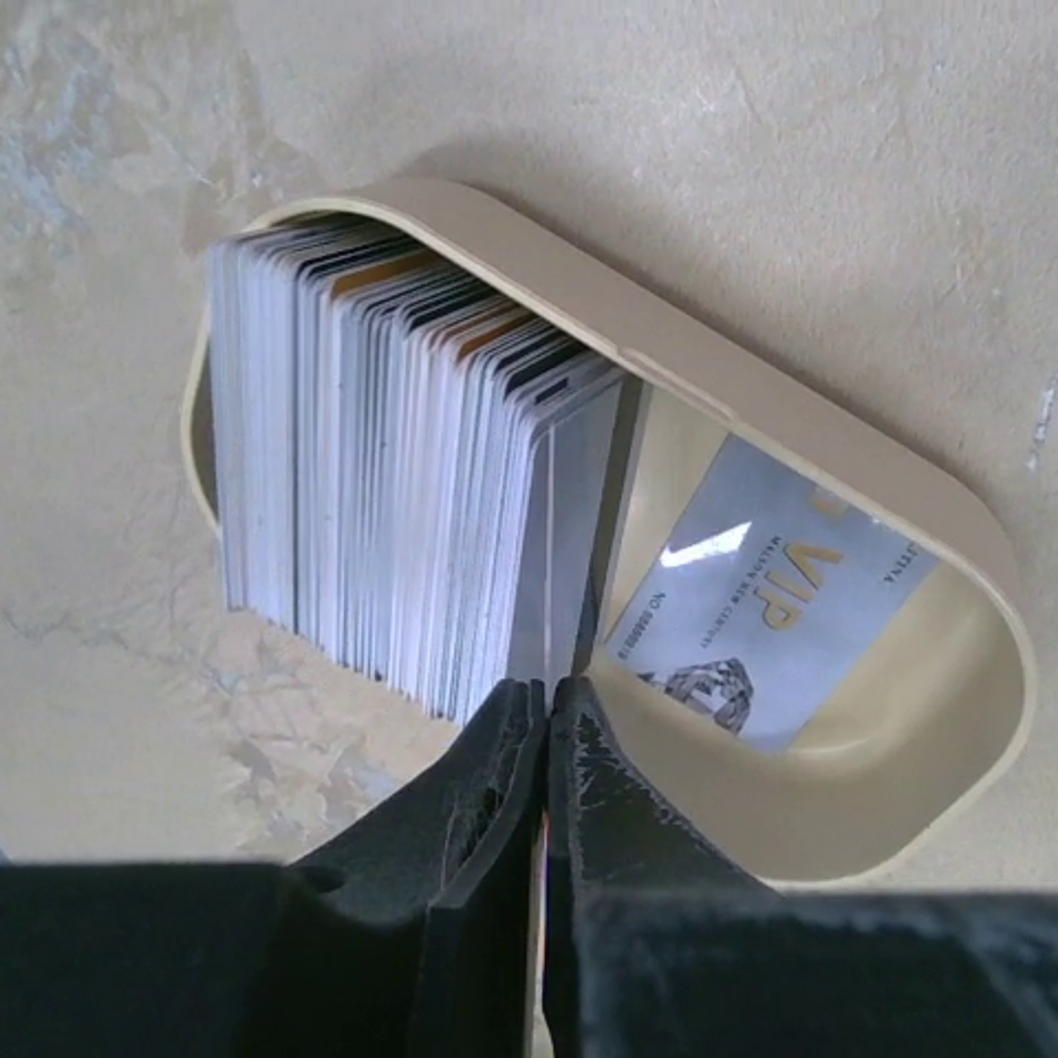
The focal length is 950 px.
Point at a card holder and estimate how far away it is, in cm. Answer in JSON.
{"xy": [810, 805], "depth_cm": 23.7}
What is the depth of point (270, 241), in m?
0.175
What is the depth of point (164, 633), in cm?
31.7
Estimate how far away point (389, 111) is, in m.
0.210
